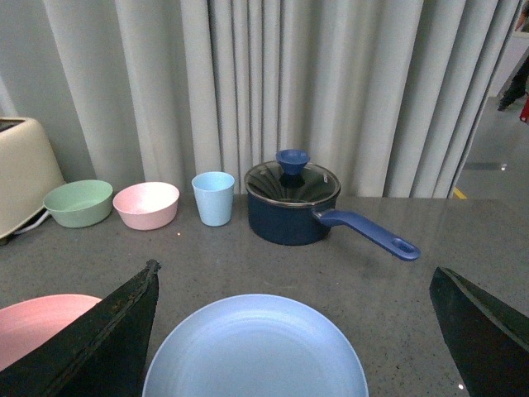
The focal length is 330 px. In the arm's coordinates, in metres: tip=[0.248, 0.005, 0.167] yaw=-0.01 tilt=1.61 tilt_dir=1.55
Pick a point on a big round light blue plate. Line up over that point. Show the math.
Big round light blue plate: pixel (257, 348)
Where the gripper would land: below the picture
Error right in the picture ≈ -0.021 m
Error up in the picture ≈ 0.189 m
Picture right, in the arm's axes = (cos(yaw), sin(yaw)) = (cos(-0.01), sin(-0.01)) = (1.000, -0.010)
Picture up, in the arm's axes = (-sin(yaw), cos(yaw)) = (0.010, 1.000)
Move = error right × picture right + error up × picture up = -0.021 × (1.000, -0.010) + 0.189 × (0.010, 1.000) = (-0.019, 0.189) m
New position = tip + move = (0.248, 0.005) + (-0.019, 0.189) = (0.229, 0.194) m
Length of the move = √((-0.019)² + 0.189²) = 0.190 m
Lined up already (within 0.02 m)? 0.190 ≥ 0.02, so no
